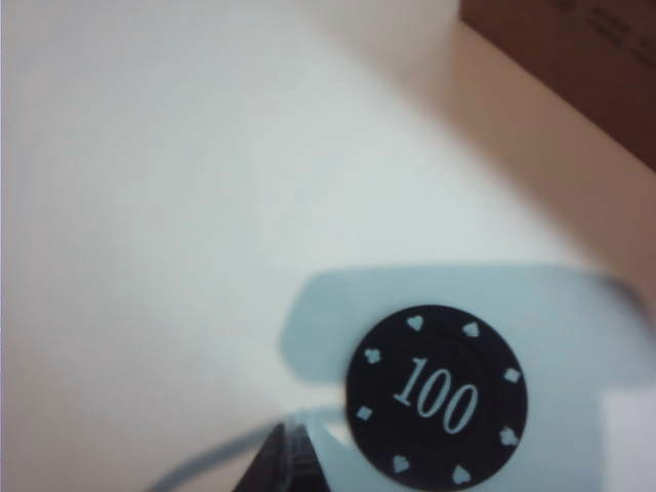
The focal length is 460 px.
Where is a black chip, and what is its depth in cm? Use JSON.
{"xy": [438, 405], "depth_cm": 10.5}
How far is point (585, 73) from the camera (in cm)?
10.7
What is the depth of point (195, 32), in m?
0.159
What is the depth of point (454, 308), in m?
0.111
